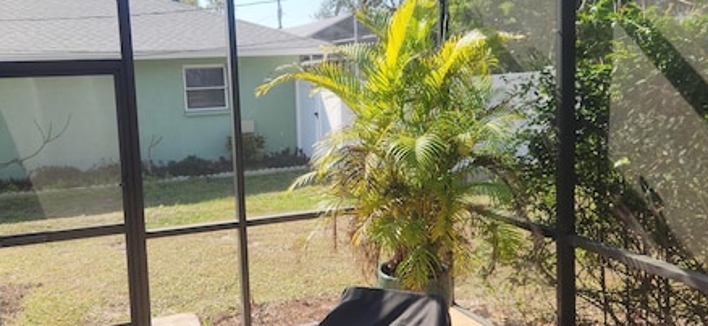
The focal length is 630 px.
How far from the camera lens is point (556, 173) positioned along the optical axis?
146 inches

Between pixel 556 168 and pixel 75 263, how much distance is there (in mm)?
3156

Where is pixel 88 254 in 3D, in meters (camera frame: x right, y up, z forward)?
(-1.78, -0.61, 4.10)

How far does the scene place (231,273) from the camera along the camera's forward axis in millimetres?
5945

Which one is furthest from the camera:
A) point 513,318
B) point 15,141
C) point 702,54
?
point 513,318

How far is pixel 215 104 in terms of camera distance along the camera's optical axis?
9.36m

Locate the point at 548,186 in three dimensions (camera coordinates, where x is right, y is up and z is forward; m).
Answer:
(1.17, -0.14, 3.87)

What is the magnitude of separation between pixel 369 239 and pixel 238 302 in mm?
1750

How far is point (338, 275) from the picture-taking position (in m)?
5.83

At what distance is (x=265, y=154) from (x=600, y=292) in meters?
7.12

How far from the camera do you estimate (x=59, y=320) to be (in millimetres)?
4102

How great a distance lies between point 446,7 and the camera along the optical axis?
4.75 m

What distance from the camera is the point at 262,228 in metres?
7.41

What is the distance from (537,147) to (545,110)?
9.7 inches

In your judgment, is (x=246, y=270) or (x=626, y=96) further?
(x=246, y=270)

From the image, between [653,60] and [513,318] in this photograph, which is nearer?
[653,60]

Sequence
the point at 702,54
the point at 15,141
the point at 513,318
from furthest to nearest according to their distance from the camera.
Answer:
the point at 513,318 > the point at 15,141 > the point at 702,54

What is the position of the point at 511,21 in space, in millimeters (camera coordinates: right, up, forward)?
(1012, 914, 4087)

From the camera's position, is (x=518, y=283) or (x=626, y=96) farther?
(x=518, y=283)

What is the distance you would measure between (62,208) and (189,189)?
4.71m

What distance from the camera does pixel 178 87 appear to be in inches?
362

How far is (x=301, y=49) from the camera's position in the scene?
9.95 metres

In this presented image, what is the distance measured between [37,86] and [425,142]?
2.38 meters
